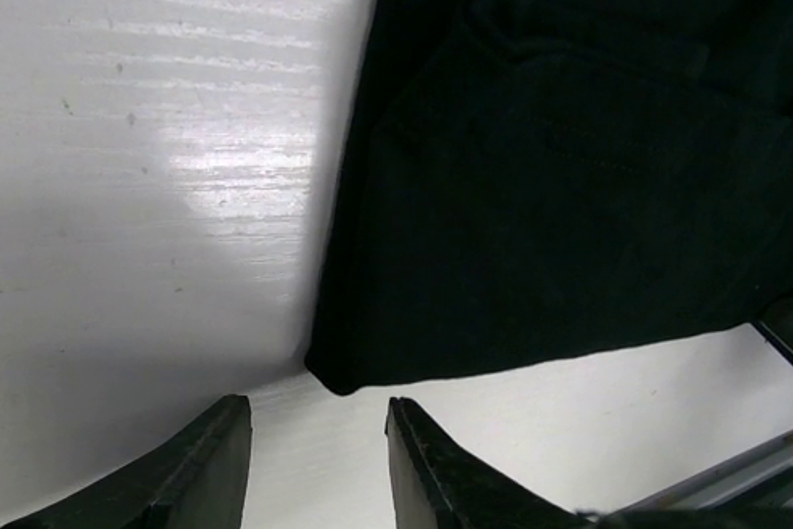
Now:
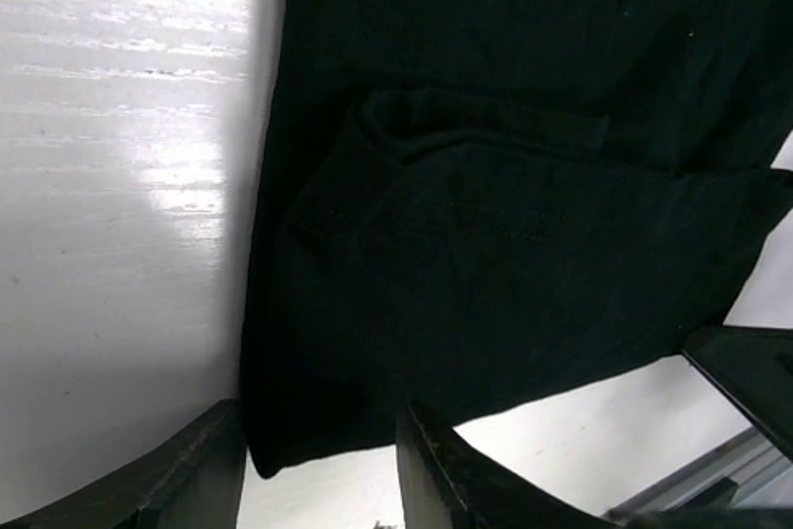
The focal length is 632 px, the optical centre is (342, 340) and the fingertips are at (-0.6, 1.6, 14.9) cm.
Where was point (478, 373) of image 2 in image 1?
[558, 314]
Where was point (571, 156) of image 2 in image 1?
[670, 82]
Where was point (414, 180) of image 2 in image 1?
[511, 88]
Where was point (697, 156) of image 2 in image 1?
out of view
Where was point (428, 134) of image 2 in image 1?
[533, 37]
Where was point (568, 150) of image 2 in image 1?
[666, 76]
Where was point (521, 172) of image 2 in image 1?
[618, 93]
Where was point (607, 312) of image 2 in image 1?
[688, 267]
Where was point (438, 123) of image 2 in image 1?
[541, 29]
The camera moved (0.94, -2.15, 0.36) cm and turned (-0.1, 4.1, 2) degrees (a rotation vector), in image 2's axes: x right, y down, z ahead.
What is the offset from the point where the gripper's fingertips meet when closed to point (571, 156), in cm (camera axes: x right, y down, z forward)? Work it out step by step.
Same point in image 1: (670, 82)
Lens distortion: small
Corrected for the turn = (670, 82) rotated by (0.1, -4.1, -2) degrees = (606, 79)
Parallax in y = 79 - 156 = -77 px
Pixels from centre = 79 - 340 = -261 px
Depth = (focal length * move down - pixels from centre * move ahead) / parallax = (632 * (-2.15) - (-261) * 0.36) / (-77) = (-1358.8 - (-93.96)) / (-77) = -1264.84 / (-77) = 16.4 cm
Right of the camera = (x - centre x) * depth / focal length = (571 - 342) * 16.4 / 632 = 5.9 cm
Down from the camera = (y - centre y) * depth / focal length = (156 - 340) * 16.4 / 632 = -4.8 cm
From the fingertips = (right, down, depth) - fingertips = (5.9, -4.8, 16.4) - (-0.6, 1.6, 14.9) = (6.5, -6.4, 1.5) cm
Between the fingers? no
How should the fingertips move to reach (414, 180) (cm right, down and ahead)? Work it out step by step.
Same point in image 1: (511, 88)
Lens distortion: small
Corrected for the turn = (511, 88) rotated by (0.1, -4.1, -2) degrees = (455, 86)
Parallax in y = 86 - 180 = -94 px
Pixels from centre = 86 - 340 = -254 px
Depth = (focal length * move down - pixels from centre * move ahead) / parallax = (632 * (-2.15) - (-254) * 0.36) / (-94) = (-1358.8 - (-91.44)) / (-94) = -1267.36 / (-94) = 13.5 cm
Right of the camera = (x - centre x) * depth / focal length = (414 - 342) * 13.5 / 632 = 1.5 cm
Down from the camera = (y - centre y) * depth / focal length = (180 - 340) * 13.5 / 632 = -3.4 cm
From the fingertips = (right, down, depth) - fingertips = (1.5, -3.4, 13.5) - (-0.6, 1.6, 14.9) = (2.1, -5.0, -1.4) cm
Between the fingers? no
